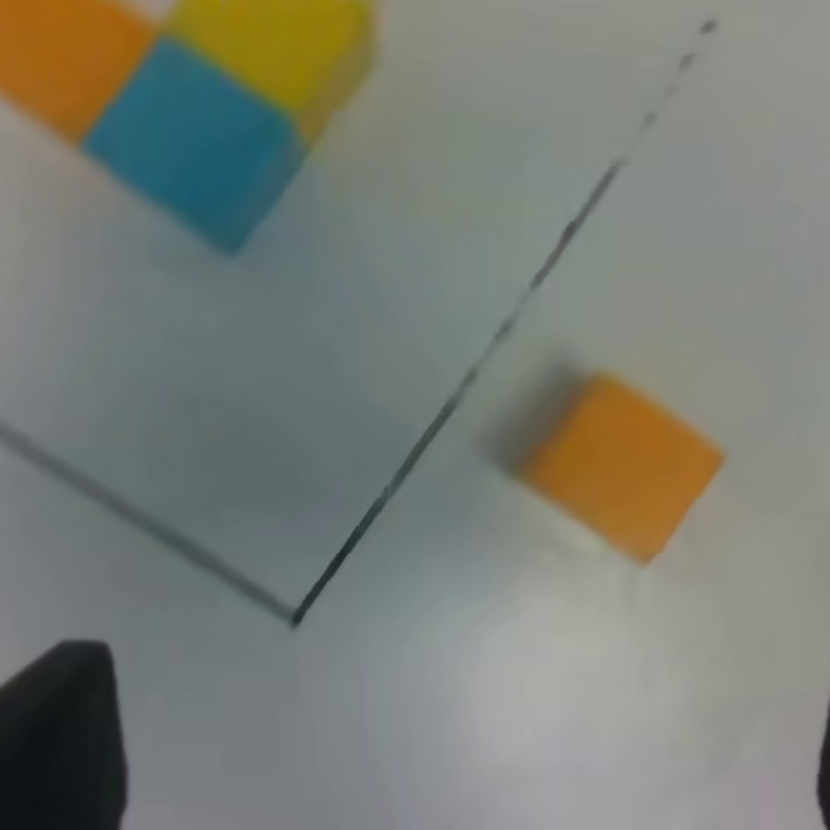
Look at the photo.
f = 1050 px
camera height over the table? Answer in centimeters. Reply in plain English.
The camera is at 34.2cm.
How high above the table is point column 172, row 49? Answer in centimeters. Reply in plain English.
Its height is 3.1cm.
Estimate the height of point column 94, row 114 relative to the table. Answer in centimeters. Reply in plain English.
It's 3.0cm up.
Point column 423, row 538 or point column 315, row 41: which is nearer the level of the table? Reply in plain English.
It's point column 423, row 538.
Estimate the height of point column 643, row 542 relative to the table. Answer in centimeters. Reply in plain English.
Its height is 4.2cm.
